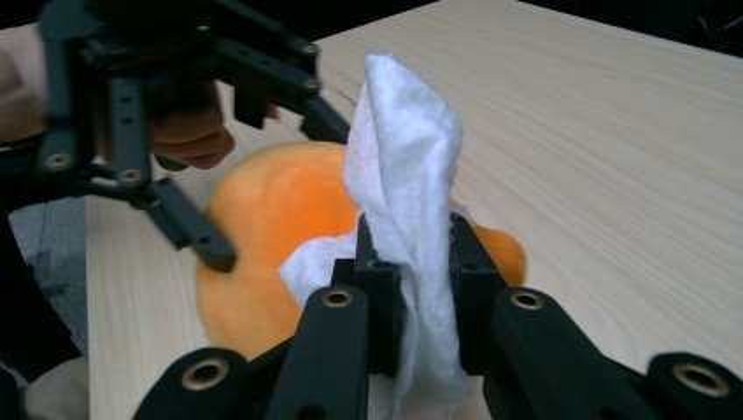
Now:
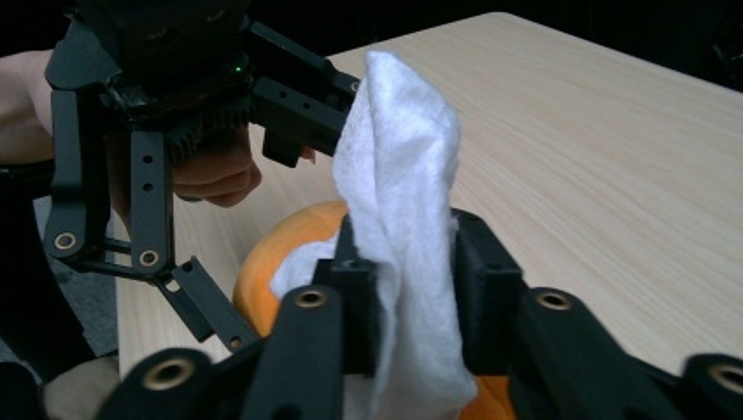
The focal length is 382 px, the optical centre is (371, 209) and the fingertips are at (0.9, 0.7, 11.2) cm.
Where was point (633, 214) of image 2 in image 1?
[608, 175]
